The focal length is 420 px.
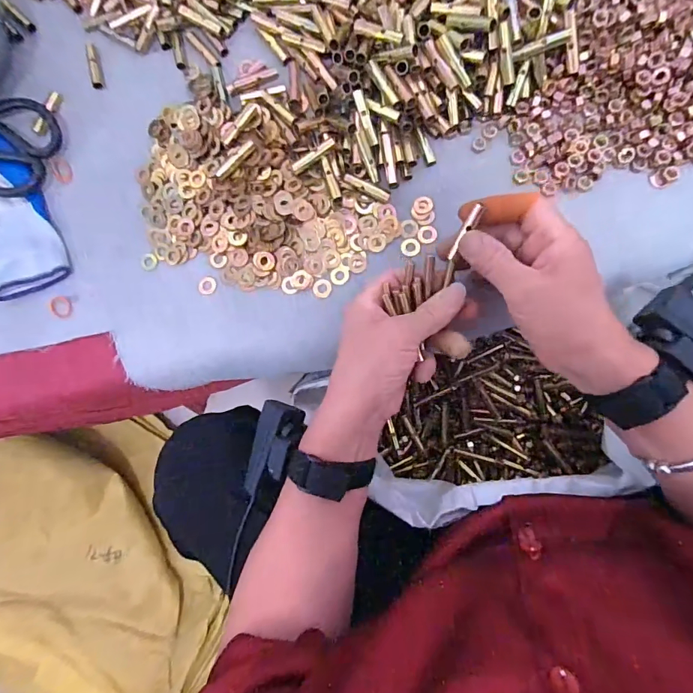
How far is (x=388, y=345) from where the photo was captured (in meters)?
0.300

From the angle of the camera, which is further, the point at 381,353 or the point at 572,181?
the point at 572,181

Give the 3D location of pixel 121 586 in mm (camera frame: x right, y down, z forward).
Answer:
(-362, 386, 682)

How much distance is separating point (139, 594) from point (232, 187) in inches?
26.35

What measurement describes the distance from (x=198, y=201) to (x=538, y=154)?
299mm

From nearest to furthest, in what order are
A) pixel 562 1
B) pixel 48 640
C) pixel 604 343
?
pixel 604 343, pixel 562 1, pixel 48 640

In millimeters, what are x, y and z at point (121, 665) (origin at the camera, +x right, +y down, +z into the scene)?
(-365, 517, 685)

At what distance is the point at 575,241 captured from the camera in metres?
0.277

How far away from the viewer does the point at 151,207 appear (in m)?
0.390

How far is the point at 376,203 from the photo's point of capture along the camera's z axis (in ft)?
1.225

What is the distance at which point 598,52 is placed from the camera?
0.340 metres

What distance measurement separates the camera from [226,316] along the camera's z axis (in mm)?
385

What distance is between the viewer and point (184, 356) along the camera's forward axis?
15.29 inches

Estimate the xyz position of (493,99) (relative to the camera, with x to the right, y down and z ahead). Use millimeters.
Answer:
(124, -208, 357)

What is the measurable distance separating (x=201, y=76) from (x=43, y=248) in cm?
21.7

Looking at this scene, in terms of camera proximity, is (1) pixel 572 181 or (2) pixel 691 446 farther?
(1) pixel 572 181

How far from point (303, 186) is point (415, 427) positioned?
0.299 meters

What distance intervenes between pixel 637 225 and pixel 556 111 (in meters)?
0.119

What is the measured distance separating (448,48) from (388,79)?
5.1 cm

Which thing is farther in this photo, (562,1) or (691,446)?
(562,1)

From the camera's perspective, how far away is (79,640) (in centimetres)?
67.8

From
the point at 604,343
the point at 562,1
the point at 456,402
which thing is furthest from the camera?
the point at 456,402

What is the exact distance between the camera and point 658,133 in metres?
0.344
